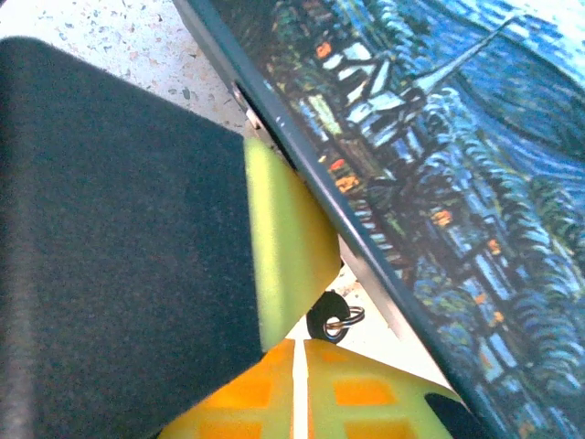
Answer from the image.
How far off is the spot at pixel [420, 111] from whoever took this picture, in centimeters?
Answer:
6.2cm
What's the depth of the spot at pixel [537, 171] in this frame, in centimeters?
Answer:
6.1cm
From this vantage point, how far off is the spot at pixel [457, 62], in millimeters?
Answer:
65mm
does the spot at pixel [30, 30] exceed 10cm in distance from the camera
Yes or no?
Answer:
yes
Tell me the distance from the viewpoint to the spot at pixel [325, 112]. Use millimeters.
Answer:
63mm
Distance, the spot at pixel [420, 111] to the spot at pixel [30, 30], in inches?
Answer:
6.7in
